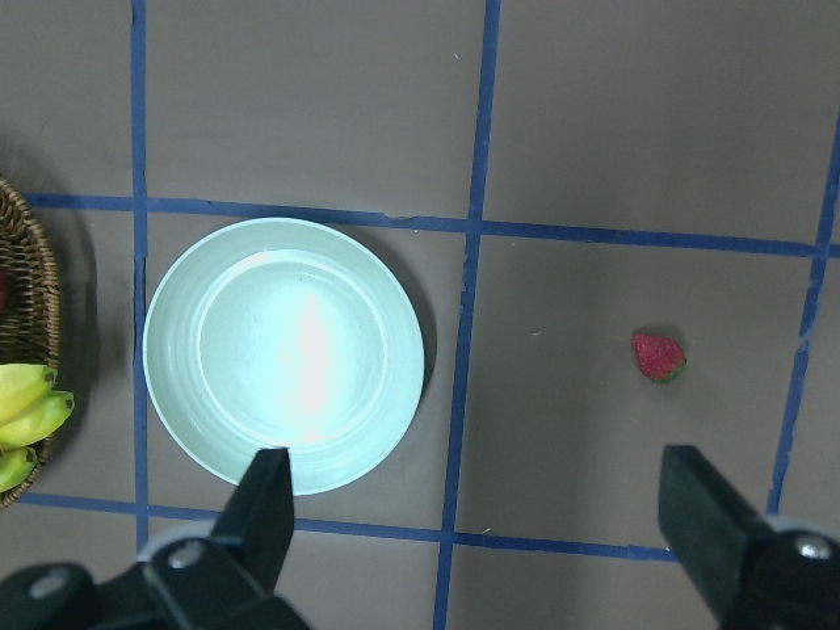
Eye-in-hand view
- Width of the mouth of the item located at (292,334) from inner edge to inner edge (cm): 18.5
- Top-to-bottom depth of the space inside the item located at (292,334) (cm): 1.9
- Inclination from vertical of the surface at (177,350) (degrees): 63
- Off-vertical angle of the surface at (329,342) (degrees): 88
